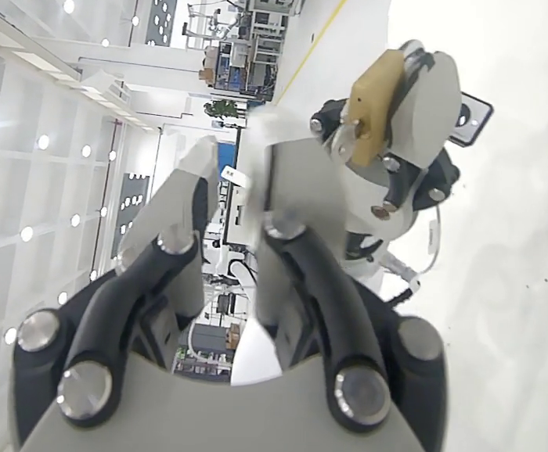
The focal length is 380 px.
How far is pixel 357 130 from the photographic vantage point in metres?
0.179

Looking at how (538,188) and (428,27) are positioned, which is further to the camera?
(428,27)

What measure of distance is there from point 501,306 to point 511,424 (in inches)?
4.02

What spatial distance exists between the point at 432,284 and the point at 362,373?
0.495 metres

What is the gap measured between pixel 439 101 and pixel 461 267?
331mm

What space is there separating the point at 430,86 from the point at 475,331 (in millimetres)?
349

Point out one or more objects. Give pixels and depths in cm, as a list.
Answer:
- padlock [379, 104]: 17.0 cm

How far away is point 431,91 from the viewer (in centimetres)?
17.8

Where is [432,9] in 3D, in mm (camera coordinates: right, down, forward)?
(237, -310, 522)

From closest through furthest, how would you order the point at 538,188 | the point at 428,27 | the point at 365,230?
the point at 365,230
the point at 538,188
the point at 428,27

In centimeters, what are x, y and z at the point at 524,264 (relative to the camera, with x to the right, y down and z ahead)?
(22.4, 3.2, 38.0)

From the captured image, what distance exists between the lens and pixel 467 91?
1.484ft

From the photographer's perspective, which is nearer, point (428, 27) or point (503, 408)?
point (503, 408)

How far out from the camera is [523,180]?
37.8 cm

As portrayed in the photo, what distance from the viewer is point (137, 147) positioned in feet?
20.979

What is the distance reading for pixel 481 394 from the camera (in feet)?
1.447

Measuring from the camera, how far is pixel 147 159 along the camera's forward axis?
21.116 feet

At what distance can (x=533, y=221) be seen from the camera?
36.8cm
